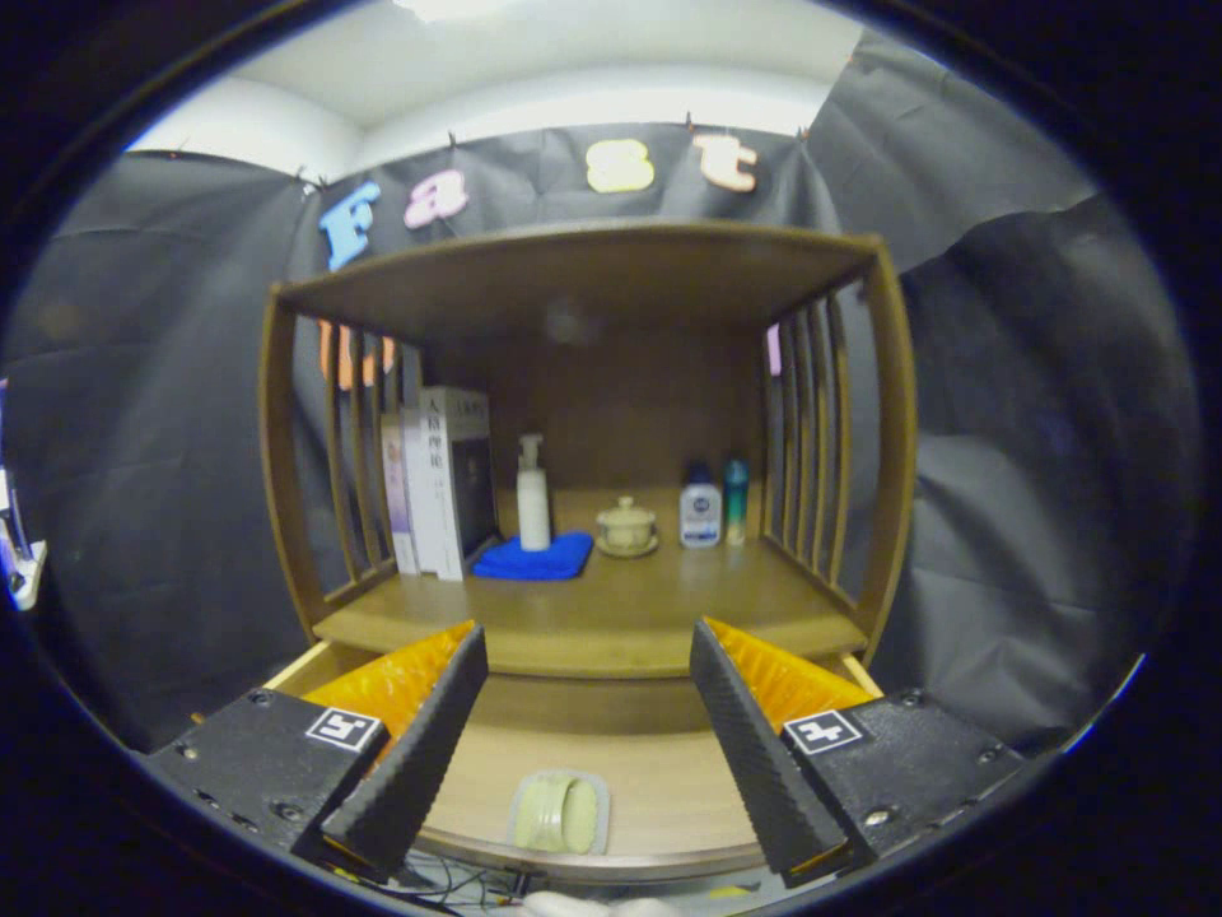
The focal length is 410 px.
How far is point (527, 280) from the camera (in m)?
0.353
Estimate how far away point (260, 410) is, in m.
0.279
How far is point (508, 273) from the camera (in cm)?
33.0
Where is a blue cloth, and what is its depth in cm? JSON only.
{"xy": [505, 562], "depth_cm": 49.6}
